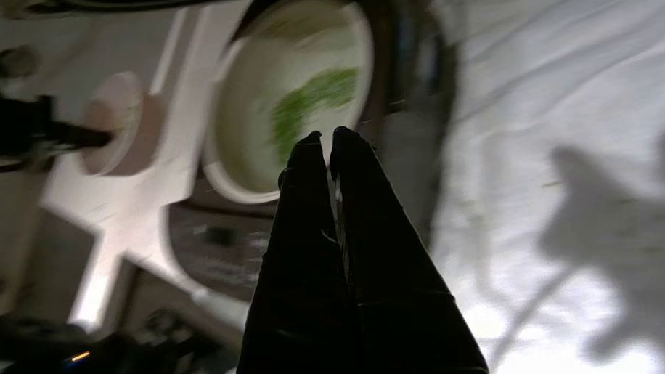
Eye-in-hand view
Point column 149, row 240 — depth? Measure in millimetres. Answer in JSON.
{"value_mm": 827}
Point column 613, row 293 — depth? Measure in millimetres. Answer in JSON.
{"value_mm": 409}
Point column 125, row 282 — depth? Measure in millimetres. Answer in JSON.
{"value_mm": 834}
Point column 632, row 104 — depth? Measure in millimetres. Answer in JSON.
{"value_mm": 438}
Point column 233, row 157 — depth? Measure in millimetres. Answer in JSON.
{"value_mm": 592}
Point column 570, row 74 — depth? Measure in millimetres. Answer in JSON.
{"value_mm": 468}
